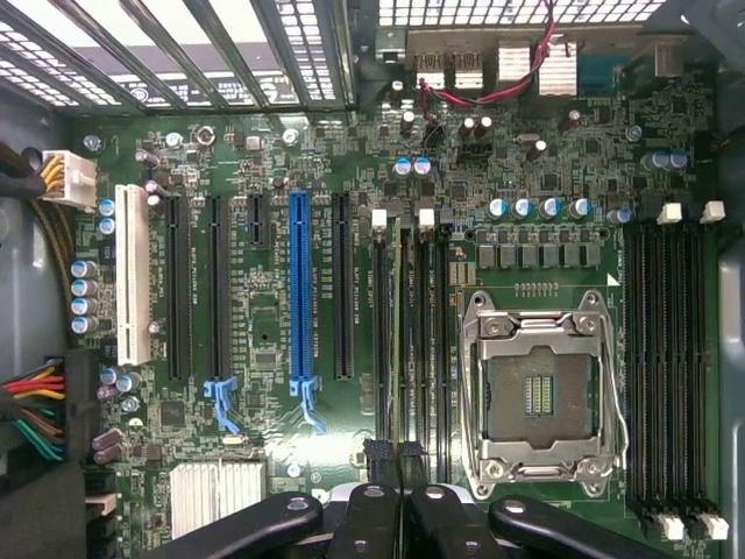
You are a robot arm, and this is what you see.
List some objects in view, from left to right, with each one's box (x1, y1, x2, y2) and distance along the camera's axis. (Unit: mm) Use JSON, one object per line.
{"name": "multicolored cable bundle", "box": [0, 360, 65, 461], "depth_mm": 198}
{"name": "blue silver capacitor", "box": [71, 280, 98, 297], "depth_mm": 226}
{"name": "green motherboard", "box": [76, 69, 718, 558], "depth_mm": 231}
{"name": "blue silver capacitor", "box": [98, 198, 115, 217], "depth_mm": 226}
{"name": "blue silver capacitor", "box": [98, 218, 115, 235], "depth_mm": 225}
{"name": "white expansion slot", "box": [115, 184, 151, 366], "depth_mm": 220}
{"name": "black memory slot", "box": [164, 196, 192, 380], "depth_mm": 229}
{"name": "black memory slot", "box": [206, 197, 233, 380], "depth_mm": 228}
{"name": "black expansion slot", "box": [247, 194, 271, 249], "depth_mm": 225}
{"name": "blue expansion slot", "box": [289, 192, 322, 432], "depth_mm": 223}
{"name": "black memory slot", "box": [332, 192, 354, 380], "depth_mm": 230}
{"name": "black memory slot", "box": [372, 240, 390, 440], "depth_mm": 231}
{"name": "blue silver capacitor", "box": [393, 157, 412, 178], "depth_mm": 224}
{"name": "black memory slot", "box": [412, 233, 433, 451], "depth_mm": 230}
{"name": "blue silver capacitor", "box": [413, 157, 432, 178], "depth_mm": 223}
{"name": "black memory slot", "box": [433, 226, 452, 483], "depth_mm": 230}
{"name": "blue silver capacitor", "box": [512, 198, 532, 219], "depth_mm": 224}
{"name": "blue silver capacitor", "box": [539, 198, 561, 220], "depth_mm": 224}
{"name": "blue silver capacitor", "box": [569, 198, 591, 219], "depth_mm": 223}
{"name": "blue silver capacitor", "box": [640, 150, 669, 171], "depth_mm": 222}

